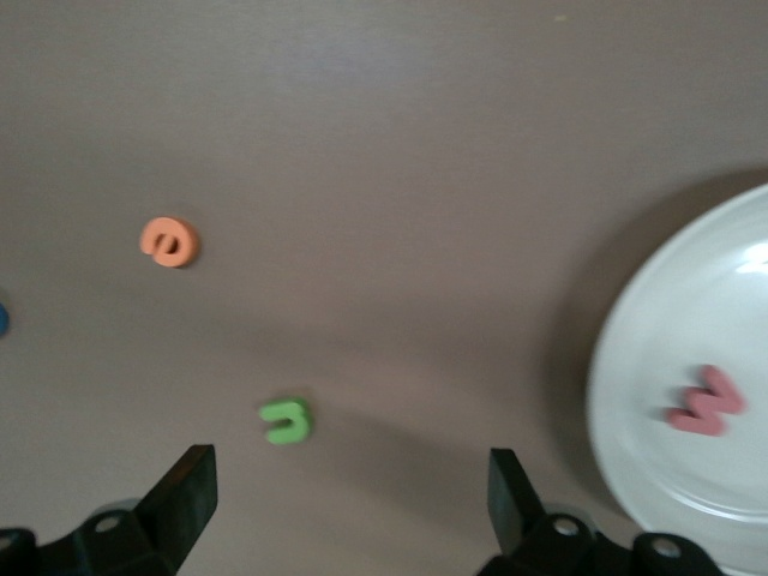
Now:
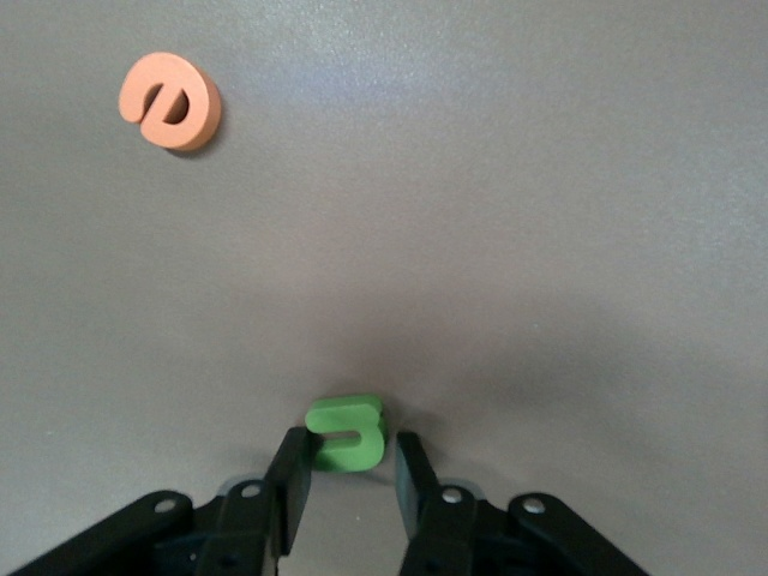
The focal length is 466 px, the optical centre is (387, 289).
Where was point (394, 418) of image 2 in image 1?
[314, 410]
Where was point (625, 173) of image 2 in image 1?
[425, 262]
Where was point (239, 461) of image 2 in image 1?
[227, 442]
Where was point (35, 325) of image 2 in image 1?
[100, 369]
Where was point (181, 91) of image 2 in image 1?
[174, 237]
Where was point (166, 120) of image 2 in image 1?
[166, 252]
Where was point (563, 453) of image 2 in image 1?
[415, 424]
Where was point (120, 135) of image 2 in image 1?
[142, 258]
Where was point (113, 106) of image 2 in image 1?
[136, 243]
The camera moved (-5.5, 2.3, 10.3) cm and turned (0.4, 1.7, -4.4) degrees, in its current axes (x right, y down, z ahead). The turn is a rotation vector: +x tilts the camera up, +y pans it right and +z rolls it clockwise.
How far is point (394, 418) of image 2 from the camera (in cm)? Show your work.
Same point in image 1: (314, 410)
Lens distortion: small
With the camera's turn undone = (314, 410) rotated by (-0.4, -1.7, 4.4) degrees = (290, 408)
Shift in x = 290 - 394 = -104 px
Pixels from centre = 290 - 387 = -97 px
Depth = (focal length · move right - pixels from centre · move ahead) / shift = (466 · (-5.5) - (-97) · 10.3) / (-104) = (-2563 - (-999.1)) / (-104) = -1563.9 / (-104) = 15.0 cm
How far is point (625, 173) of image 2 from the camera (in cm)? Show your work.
Same point in image 1: (425, 262)
Lens distortion: small
With the camera's turn undone = (425, 262) rotated by (-0.4, -1.7, 4.4) degrees = (413, 268)
Shift in x = 413 - 625 = -212 px
Pixels from centre = 413 - 387 = 26 px
Depth = (focal length · move right - pixels from centre · move ahead) / shift = (466 · (-5.5) - 26 · 10.3) / (-212) = (-2563 - 267.8) / (-212) = -2830.8 / (-212) = 13.4 cm
